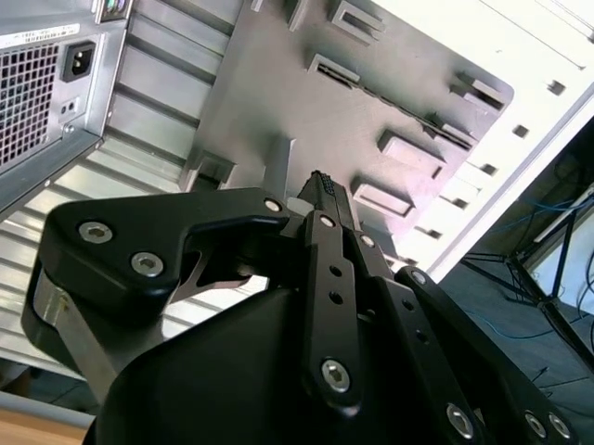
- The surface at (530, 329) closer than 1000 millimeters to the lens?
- No.
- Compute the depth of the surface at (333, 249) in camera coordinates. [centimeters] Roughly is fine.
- 11 centimeters.
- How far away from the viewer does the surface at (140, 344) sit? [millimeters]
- 73 millimeters.
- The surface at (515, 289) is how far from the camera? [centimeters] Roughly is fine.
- 111 centimeters.
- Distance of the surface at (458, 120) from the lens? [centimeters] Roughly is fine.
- 30 centimeters.
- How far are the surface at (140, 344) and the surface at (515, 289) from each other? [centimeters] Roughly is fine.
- 127 centimeters.
